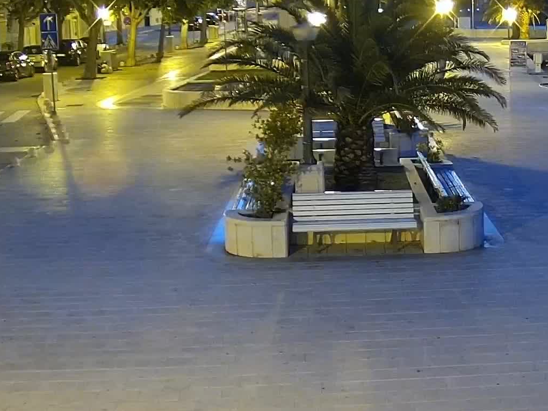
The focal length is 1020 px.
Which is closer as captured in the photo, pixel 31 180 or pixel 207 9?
pixel 31 180

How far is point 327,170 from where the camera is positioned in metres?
15.1

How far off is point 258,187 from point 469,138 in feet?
34.0

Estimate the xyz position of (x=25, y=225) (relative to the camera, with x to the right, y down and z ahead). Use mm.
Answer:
(-3077, 253, 13034)

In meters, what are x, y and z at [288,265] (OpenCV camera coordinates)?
(0.15, 0.63, 10.67)

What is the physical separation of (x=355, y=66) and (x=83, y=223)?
393 cm

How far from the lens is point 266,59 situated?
13.7 m

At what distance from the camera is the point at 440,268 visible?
10.4m

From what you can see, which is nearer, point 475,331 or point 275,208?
point 475,331

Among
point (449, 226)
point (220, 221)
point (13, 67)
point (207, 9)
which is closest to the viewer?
point (449, 226)

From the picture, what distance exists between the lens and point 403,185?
13.8m

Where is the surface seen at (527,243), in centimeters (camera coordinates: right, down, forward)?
(284, 43, 1132)

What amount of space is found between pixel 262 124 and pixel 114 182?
10.7ft

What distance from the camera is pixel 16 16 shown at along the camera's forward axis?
47.7 meters

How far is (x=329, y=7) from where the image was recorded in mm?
13462

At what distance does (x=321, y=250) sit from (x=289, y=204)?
115 centimetres

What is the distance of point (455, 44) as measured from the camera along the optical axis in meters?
13.1

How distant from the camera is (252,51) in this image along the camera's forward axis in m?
13.7

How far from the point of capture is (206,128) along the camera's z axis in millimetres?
23161

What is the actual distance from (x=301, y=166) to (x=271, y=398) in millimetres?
6317

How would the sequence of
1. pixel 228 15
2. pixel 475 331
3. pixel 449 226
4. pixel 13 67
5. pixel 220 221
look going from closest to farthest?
pixel 475 331 < pixel 449 226 < pixel 220 221 < pixel 13 67 < pixel 228 15

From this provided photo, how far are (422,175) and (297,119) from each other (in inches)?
88.1

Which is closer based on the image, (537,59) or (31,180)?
(31,180)
